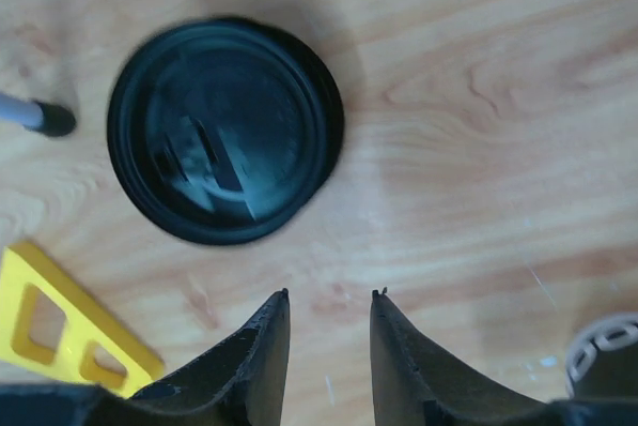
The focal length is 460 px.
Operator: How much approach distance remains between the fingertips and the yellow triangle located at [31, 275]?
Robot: Around 9.2 centimeters forward.
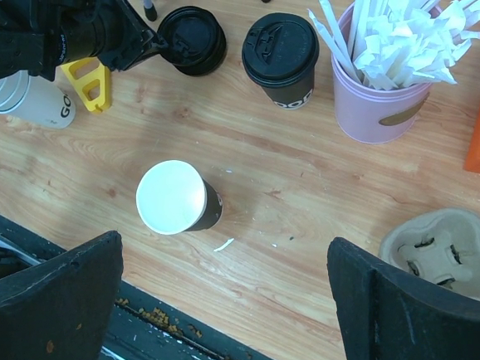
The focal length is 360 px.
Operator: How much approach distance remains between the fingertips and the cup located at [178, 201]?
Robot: Around 18.2 centimeters forward.
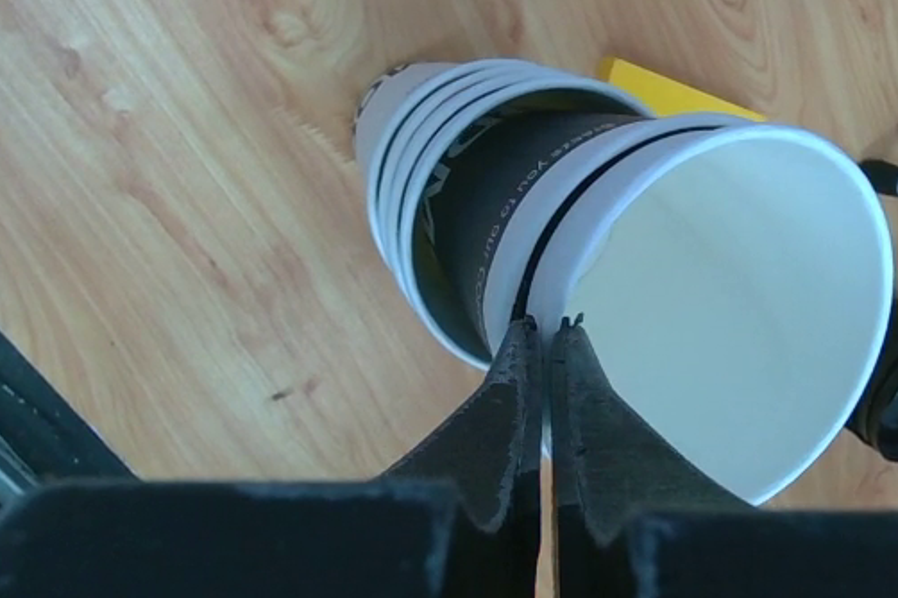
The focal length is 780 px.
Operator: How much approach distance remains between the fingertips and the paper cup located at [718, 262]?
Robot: Around 3.8 centimeters forward.
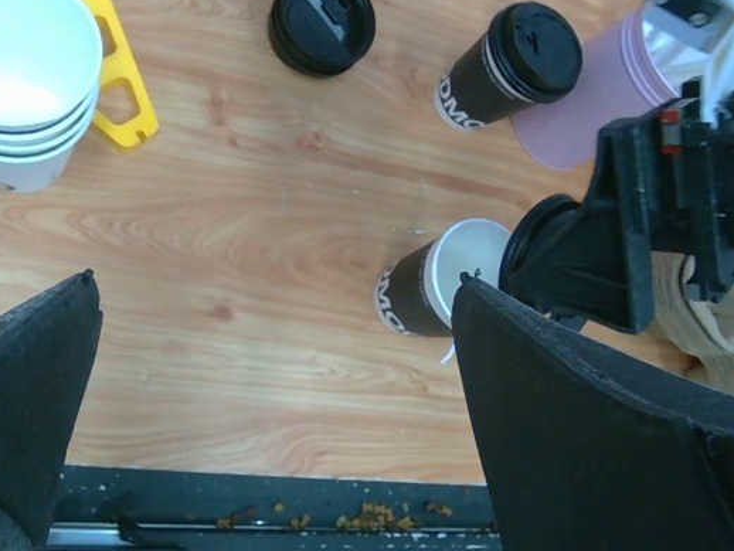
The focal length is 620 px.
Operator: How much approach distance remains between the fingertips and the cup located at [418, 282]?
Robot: Around 16.1 centimeters forward.
